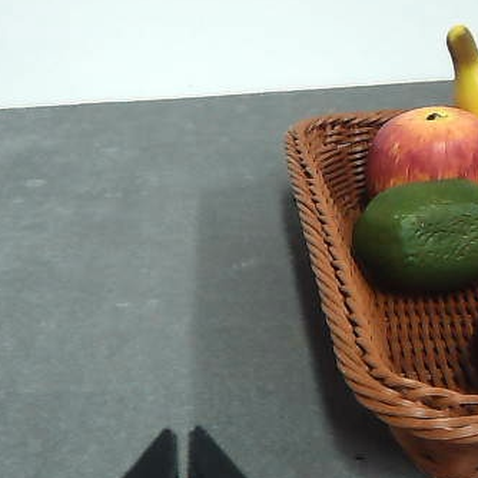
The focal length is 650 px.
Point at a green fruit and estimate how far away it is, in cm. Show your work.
Position in the image: (432, 233)
Edge pixels: (431, 182), (441, 289)
Size in pixels = √((441 − 431)² + (289 − 182)²) = 107 px
Physical size ≈ 5.4 cm
Depth = focal length × physical size ÷ size in pixels = 650 × 5.4 ÷ 107 = 32.8 cm
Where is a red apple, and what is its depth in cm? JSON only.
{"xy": [428, 143], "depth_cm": 36.0}
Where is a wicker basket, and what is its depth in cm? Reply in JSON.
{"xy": [400, 344], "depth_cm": 31.1}
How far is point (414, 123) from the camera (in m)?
0.373
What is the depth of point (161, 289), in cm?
38.6
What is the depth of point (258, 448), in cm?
27.4
